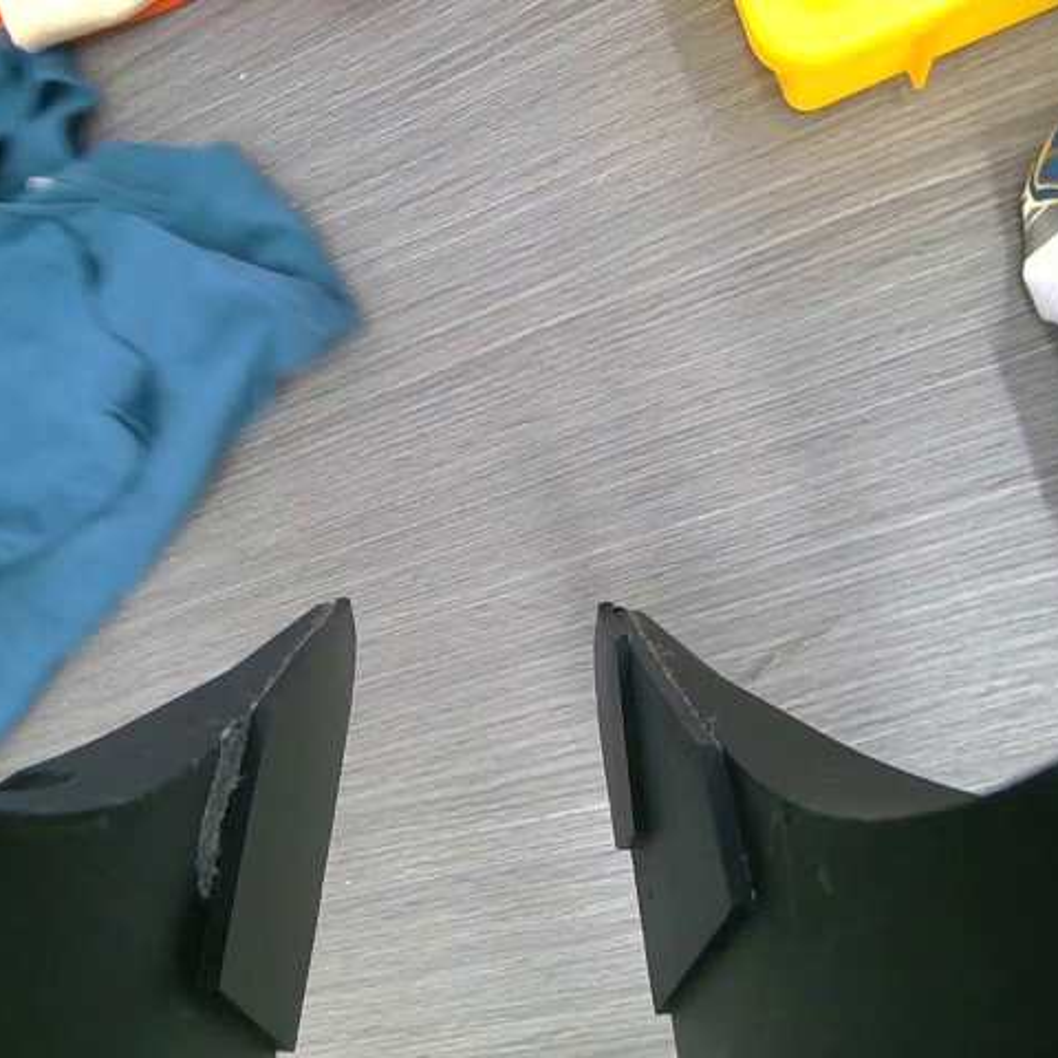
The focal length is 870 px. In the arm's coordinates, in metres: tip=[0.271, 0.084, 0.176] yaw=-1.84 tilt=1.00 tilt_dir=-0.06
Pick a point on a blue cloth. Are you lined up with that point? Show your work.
Blue cloth: pixel (34, 331)
Spot straight below the gripper: (625, 621)
Error right in the picture ≈ -0.251 m
Error up in the picture ≈ 0.123 m
Picture right, in the arm's axes = (cos(yaw), sin(yaw)) = (cos(-1.84), sin(-1.84)) = (-0.266, -0.964)
Picture up, in the arm's axes = (-sin(yaw), cos(yaw)) = (0.964, -0.266)
Move = error right × picture right + error up × picture up = -0.251 × (-0.266, -0.964) + 0.123 × (0.964, -0.266) = (0.185, 0.209) m
Target = tip + move = (0.271, 0.084) + (0.185, 0.209) = (0.456, 0.293) m
Distance to move = √(0.185² + 0.209²) = 0.279 m
Lined up (within 0.02 m)? 0.279 ≥ 0.02, so no
